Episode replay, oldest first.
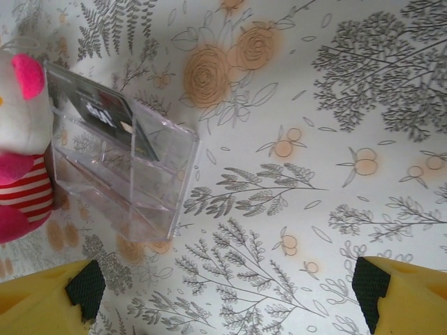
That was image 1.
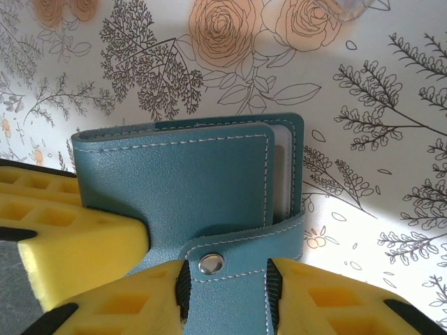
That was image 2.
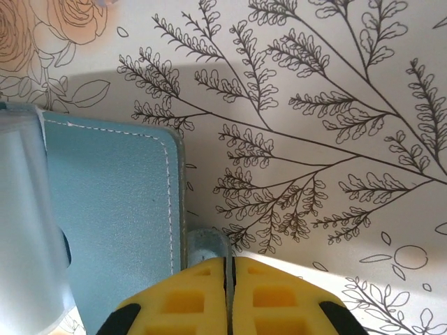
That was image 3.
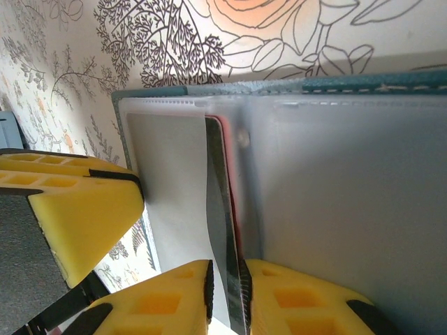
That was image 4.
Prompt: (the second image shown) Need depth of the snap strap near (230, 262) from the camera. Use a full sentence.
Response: The distance from the camera to the snap strap near (230, 262) is 10 centimetres.

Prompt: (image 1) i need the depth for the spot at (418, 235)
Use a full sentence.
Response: The distance between the lens and the spot at (418, 235) is 14 centimetres.

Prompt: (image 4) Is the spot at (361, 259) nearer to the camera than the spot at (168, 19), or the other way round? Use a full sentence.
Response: Looking at the spot at (168, 19) and the spot at (361, 259), what sits nearer the lens is the spot at (361, 259).

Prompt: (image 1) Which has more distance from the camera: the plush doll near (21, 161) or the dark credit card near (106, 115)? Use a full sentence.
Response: Of the dark credit card near (106, 115) and the plush doll near (21, 161), the one farther from the camera is the plush doll.

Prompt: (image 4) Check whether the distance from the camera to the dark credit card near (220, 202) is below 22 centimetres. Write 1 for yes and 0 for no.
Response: 1

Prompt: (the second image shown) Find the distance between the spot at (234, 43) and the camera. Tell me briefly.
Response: The depth at the spot at (234, 43) is 13 centimetres.

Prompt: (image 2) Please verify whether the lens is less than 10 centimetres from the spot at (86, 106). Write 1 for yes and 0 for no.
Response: 0

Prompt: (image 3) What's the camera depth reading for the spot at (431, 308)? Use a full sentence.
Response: The spot at (431, 308) lies at roughly 9 centimetres from the camera.

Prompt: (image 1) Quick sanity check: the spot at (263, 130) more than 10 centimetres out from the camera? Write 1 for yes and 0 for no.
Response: 1

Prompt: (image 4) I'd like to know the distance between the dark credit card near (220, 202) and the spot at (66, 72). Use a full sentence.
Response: The actual distance between the dark credit card near (220, 202) and the spot at (66, 72) is close to 15 centimetres.

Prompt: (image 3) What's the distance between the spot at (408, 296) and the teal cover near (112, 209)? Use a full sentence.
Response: Between the spot at (408, 296) and the teal cover near (112, 209), the distance is 10 centimetres.

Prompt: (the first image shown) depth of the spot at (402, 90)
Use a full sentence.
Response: The spot at (402, 90) lies at roughly 14 centimetres from the camera.

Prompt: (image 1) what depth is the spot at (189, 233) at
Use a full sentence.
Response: The spot at (189, 233) has a depth from the camera of 22 centimetres.

